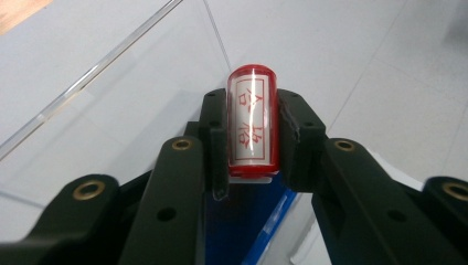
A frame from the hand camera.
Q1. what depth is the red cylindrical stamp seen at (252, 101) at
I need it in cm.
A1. About 9.8 centimetres.

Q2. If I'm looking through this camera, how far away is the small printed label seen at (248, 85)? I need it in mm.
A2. About 99 millimetres.

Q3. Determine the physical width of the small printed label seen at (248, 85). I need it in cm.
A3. About 1.5 centimetres.

